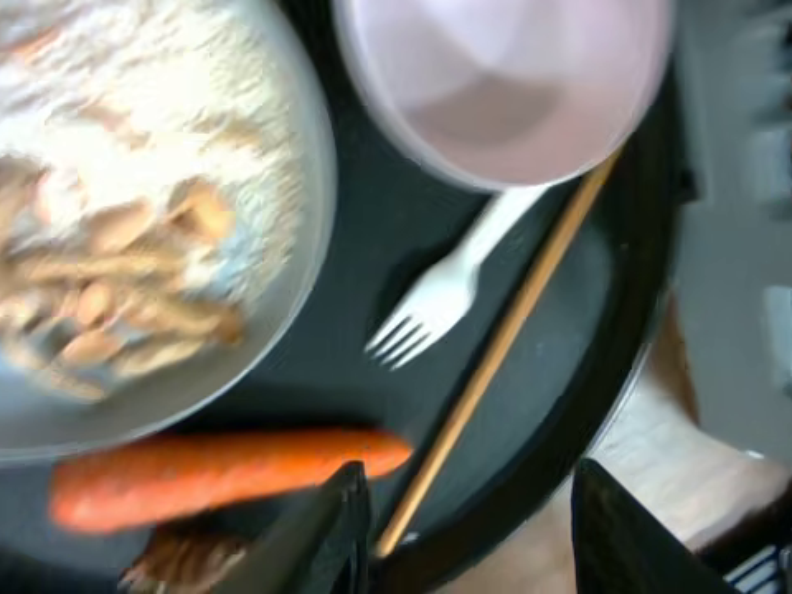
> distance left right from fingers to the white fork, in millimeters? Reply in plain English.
For the white fork: 15 mm to the left.
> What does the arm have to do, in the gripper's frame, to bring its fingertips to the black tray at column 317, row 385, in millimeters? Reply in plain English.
Shift 68 mm to the left, 64 mm down and 122 mm forward.
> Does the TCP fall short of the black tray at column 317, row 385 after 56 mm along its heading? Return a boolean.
true
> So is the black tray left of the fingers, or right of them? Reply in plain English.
Easy: left.
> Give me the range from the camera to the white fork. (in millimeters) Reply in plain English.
It's roughly 232 mm from the lens.
